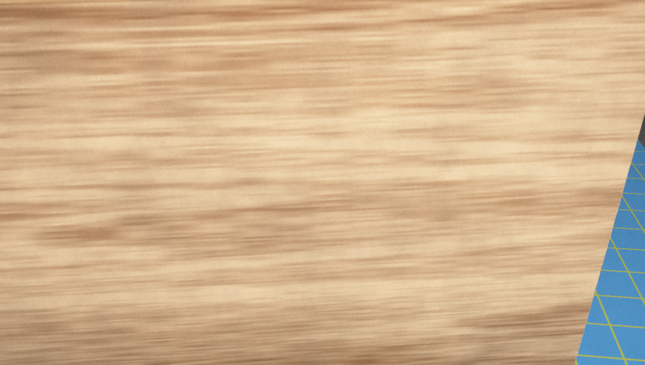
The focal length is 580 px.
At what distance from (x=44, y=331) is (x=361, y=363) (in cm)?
21.3

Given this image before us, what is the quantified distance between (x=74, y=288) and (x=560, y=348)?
1.098ft

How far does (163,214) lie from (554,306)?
0.875 feet

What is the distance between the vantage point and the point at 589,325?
486 millimetres

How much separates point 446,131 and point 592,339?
0.853 feet

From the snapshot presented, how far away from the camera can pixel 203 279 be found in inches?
14.37

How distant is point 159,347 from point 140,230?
0.09 meters

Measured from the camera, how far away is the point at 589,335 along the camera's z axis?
476mm

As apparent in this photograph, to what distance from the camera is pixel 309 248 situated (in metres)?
0.36

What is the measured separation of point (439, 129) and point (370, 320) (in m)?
0.14

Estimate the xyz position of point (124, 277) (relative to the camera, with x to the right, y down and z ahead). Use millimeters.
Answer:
(-122, 59, 360)

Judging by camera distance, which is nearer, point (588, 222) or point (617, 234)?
point (588, 222)

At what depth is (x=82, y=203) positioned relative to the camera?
0.33 metres

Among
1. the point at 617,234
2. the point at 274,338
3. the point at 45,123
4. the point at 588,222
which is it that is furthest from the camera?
the point at 617,234

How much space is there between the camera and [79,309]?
0.37 meters

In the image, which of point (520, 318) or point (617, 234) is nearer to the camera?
point (520, 318)

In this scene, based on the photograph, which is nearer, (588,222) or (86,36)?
(86,36)

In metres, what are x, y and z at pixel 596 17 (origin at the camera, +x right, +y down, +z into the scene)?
(0.142, -0.085, 0.301)

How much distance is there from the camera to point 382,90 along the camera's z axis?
12.28 inches

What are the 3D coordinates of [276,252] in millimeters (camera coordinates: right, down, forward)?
(-28, 43, 359)

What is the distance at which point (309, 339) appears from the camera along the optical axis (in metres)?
0.40

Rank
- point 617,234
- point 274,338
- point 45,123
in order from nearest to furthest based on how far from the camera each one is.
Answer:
point 45,123, point 274,338, point 617,234

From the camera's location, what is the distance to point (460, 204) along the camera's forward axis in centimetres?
35.2
